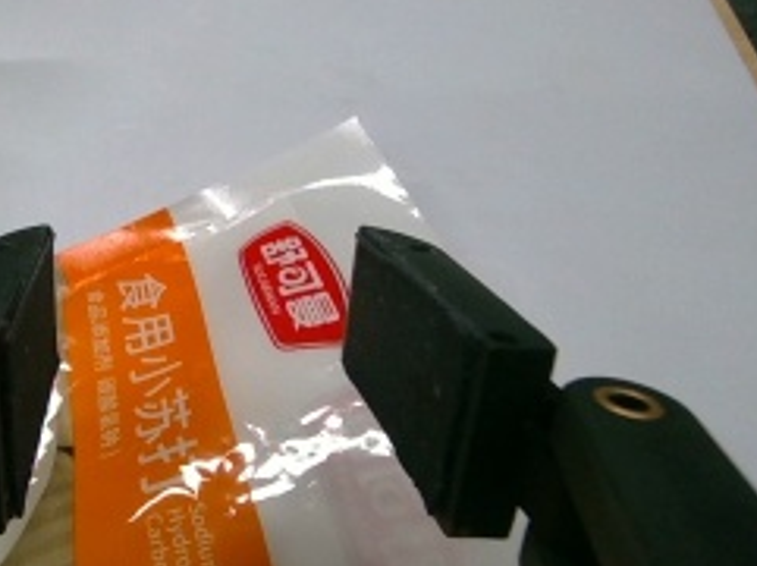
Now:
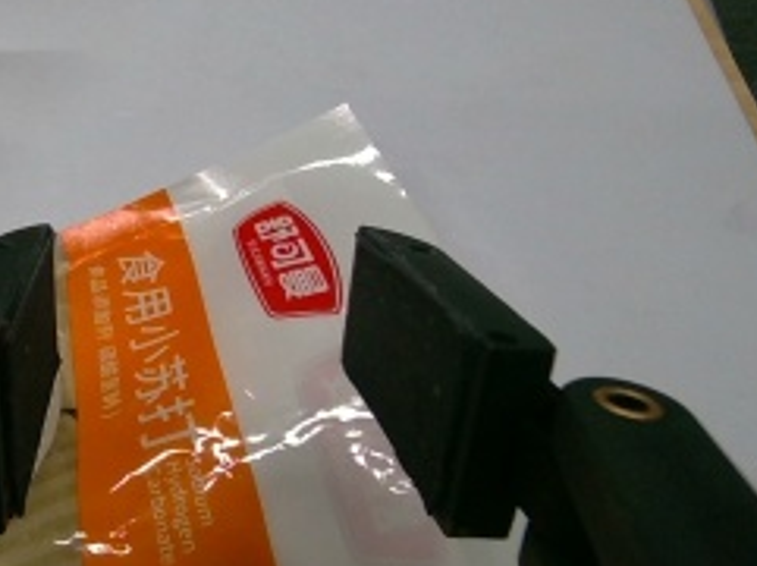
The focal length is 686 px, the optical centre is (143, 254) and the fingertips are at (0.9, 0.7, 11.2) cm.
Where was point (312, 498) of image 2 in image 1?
[324, 547]
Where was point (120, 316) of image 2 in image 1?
[121, 345]
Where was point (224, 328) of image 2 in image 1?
[229, 359]
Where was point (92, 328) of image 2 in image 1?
[91, 359]
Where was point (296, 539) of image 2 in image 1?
out of view
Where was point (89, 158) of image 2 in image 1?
[89, 173]
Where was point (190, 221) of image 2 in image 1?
[193, 242]
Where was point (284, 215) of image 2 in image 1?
[291, 236]
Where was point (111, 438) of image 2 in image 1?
[109, 481]
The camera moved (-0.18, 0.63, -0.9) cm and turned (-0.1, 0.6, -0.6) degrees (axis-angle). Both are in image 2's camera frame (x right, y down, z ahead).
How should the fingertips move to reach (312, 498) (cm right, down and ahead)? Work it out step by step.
Match in image 1: (324, 547)
Lens distortion: small
Corrected for the turn = (324, 547) rotated by (0.1, -0.6, 0.6) degrees = (313, 547)
Shift in y = 547 - 498 = 49 px
Pixels from centre = 547 - 254 = 293 px
Depth = (focal length · move down - pixels from centre · move ahead) / shift = (686 · 0.63 - 293 · (-0.9)) / 49 = (432.18 - (-263.7)) / 49 = 695.88 / 49 = 14.2 cm
Right of the camera = (x - centre x) · depth / focal length = (312 - 143) · 14.2 / 686 = 3.5 cm
Down from the camera = (y - centre y) · depth / focal length = (498 - 254) · 14.2 / 686 = 5.1 cm
Offset = (right, down, depth) - fingertips = (3.5, 5.1, 14.2) - (0.9, 0.7, 11.2) = (2.6, 4.4, 3.0) cm
If I closed now, would that point be between the fingertips? no
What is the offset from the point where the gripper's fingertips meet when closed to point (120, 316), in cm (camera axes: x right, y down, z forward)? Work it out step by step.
Match in image 1: (121, 345)
Lens distortion: small
Corrected for the turn = (121, 345) rotated by (0.1, -0.6, 0.6) degrees = (113, 344)
Shift in y = 344 - 316 = 28 px
Pixels from centre = 344 - 254 = 90 px
Depth = (focal length · move down - pixels from centre · move ahead) / shift = (686 · 0.63 - 90 · (-0.9)) / 28 = (432.18 - (-81)) / 28 = 513.18 / 28 = 18.3 cm
Right of the camera = (x - centre x) · depth / focal length = (120 - 143) · 18.3 / 686 = -0.6 cm
Down from the camera = (y - centre y) · depth / focal length = (316 - 254) · 18.3 / 686 = 1.7 cm
Offset = (right, down, depth) - fingertips = (-0.6, 1.7, 18.3) - (0.9, 0.7, 11.2) = (-1.5, 1.0, 7.1) cm
If I closed now, would that point be between the fingertips? no
